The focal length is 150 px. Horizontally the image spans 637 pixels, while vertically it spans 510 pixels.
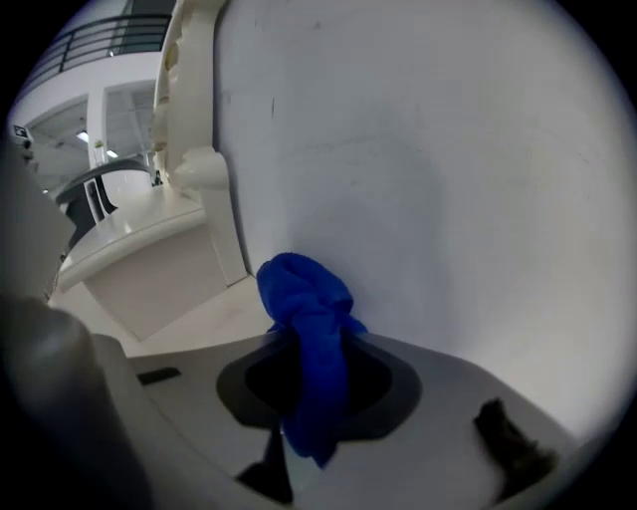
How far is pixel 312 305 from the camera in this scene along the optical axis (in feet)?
0.31

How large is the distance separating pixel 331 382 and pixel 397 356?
44 mm

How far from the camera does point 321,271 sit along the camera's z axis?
0.344 feet

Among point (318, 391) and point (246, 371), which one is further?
point (318, 391)

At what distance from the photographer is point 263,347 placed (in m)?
0.07

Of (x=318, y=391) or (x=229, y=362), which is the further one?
(x=318, y=391)

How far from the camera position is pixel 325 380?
75 mm

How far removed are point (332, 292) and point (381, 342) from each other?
4.3 centimetres

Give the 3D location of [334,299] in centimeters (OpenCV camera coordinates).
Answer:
(1.0, 3.0, 9.6)

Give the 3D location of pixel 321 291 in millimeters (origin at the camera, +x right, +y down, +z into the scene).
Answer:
(1, 25, 99)

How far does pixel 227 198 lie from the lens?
0.413ft

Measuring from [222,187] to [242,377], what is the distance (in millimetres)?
145

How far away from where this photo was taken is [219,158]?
0.11 meters

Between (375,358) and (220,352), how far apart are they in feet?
0.25

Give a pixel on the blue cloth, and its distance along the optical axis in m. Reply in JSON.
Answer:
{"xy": [305, 298], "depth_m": 0.095}

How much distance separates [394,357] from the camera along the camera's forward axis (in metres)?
0.06

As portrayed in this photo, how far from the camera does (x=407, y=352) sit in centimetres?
6.3
